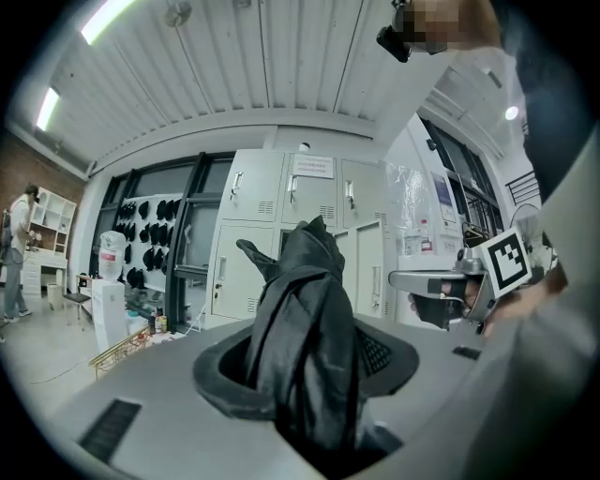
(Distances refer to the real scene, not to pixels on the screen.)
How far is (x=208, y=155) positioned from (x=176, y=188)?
629mm

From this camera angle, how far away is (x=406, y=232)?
688 millimetres

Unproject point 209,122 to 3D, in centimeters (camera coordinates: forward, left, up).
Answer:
(121.7, 110.4, 142.3)

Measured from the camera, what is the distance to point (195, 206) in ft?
4.591

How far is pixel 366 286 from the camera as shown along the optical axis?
440mm

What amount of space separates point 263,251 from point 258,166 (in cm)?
46.2

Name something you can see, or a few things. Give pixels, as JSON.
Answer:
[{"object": "umbrella", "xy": [305, 320]}]

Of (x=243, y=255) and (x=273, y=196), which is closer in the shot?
(x=243, y=255)

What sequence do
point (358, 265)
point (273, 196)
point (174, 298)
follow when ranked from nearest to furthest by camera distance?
point (358, 265)
point (273, 196)
point (174, 298)

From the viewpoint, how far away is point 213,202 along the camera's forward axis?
1373 millimetres

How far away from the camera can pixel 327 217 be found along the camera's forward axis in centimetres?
65.1

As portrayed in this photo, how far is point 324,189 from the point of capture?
681 mm

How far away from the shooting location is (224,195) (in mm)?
647

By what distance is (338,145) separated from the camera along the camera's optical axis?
4.257 ft

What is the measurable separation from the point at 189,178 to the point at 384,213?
2027mm

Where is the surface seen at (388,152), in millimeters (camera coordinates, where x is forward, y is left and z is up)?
(1340, -1013, 1034)

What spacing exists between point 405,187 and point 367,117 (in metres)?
1.165

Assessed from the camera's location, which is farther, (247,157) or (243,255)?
(247,157)
